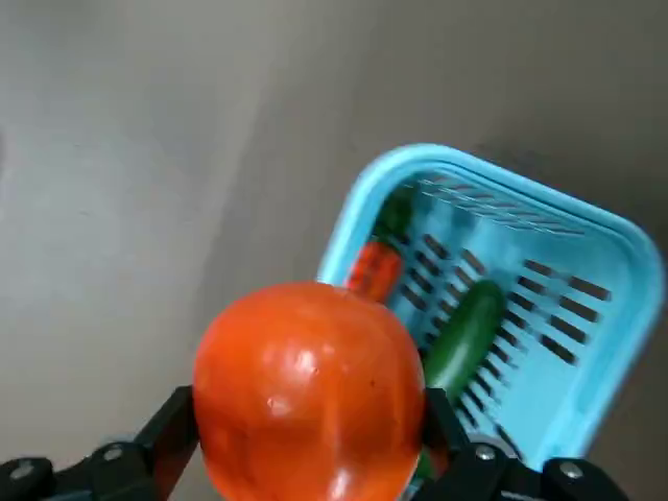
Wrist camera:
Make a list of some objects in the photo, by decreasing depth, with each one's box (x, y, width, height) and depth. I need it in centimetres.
1. green cucumber: [424, 280, 81, 124], 37.1 cm
2. green cucumber: [372, 186, 43, 53], 36.6 cm
3. orange carrot: [347, 240, 55, 63], 35.6 cm
4. blue plastic basket: [318, 145, 346, 323], 29.7 cm

